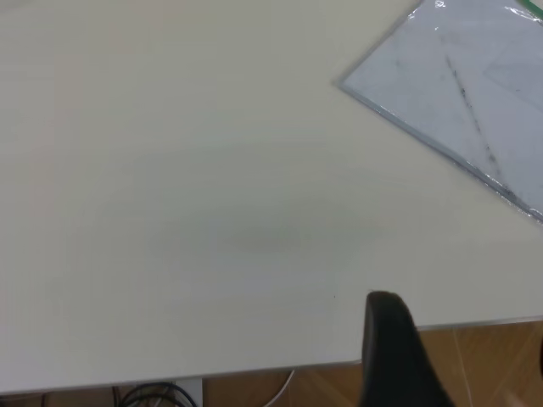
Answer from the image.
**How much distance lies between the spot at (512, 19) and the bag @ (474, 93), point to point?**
12.0 centimetres

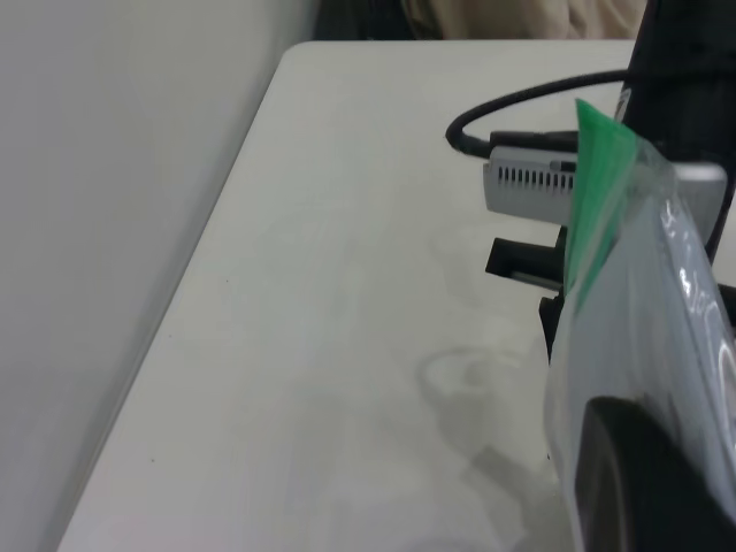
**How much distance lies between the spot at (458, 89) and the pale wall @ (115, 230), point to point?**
32.8 centimetres

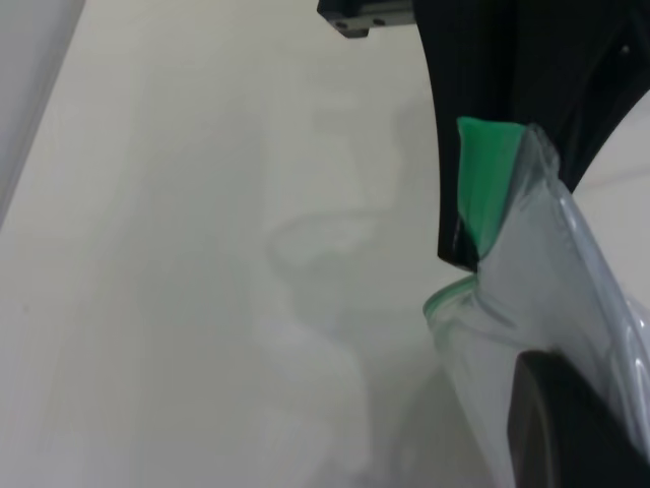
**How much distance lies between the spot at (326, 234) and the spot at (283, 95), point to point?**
12.0 centimetres

